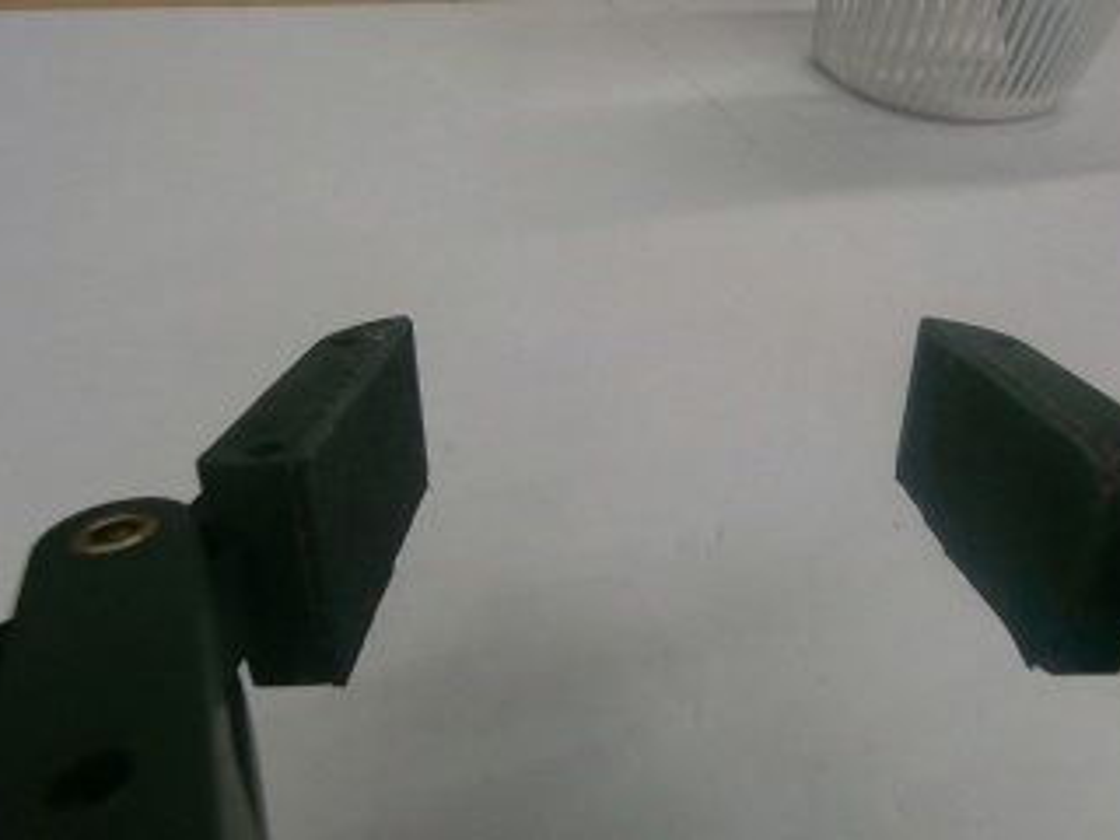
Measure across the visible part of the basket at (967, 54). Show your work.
Actual span ~ 11.5 cm
Opposite edges: (817, 61), (1090, 61)
Apparent span = 1090 - 817 = 273 px
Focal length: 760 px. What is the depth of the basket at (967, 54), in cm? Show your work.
Depth = focal length * actual span / apparent span = 760 * 11.5 / 273 = 32.0 cm
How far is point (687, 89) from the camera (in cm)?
32.0
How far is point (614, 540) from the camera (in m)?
0.16
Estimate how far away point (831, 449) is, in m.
0.19
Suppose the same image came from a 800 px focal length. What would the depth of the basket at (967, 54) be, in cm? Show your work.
Depth = focal length * actual span / apparent span = 800 * 11.5 / 273 = 33.7 cm
